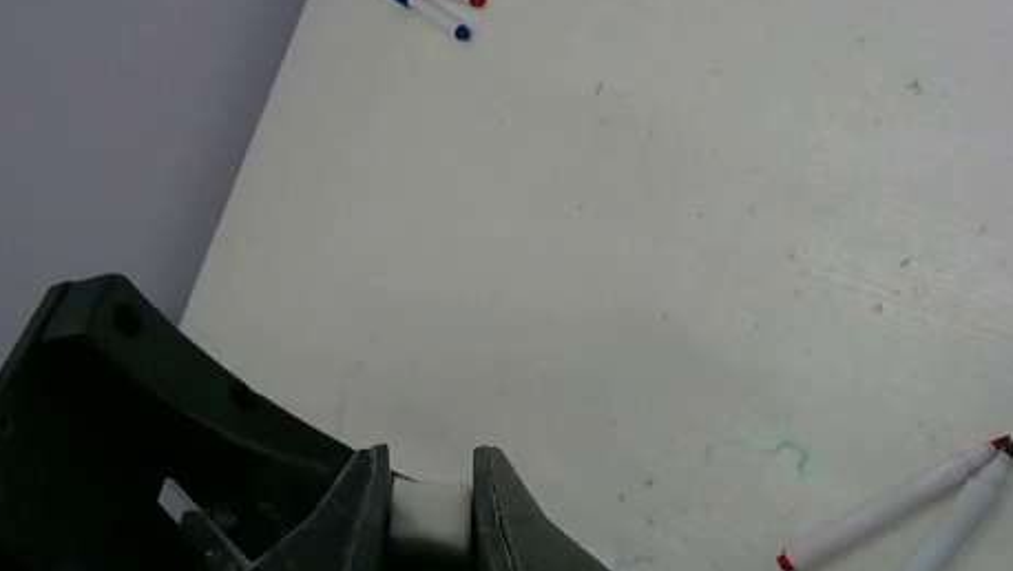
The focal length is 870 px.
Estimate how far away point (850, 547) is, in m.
0.306
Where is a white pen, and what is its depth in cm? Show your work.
Position in the image: (828, 541)
Edge pixels: (781, 568), (1010, 438)
Apparent size = sqrt((1010 - 781)^2 + (568 - 438)^2) = 263 px
Real size: about 8.7 cm
Depth = focal length * real size / apparent size = 870 * 8.7 / 263 = 28.8 cm
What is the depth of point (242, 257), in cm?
69.5
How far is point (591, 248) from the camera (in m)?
0.427
